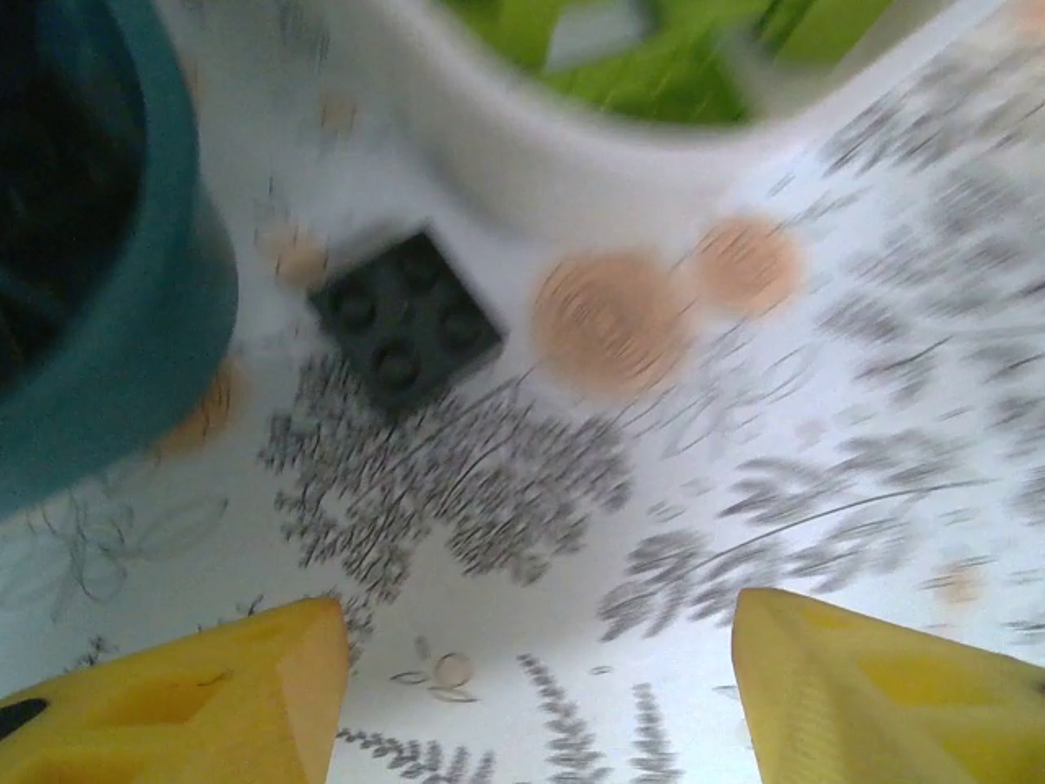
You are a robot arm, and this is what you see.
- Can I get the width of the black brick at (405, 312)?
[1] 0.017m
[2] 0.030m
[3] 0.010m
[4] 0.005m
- [2] 0.030m
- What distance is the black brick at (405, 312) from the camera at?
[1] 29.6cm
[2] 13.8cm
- [2] 13.8cm
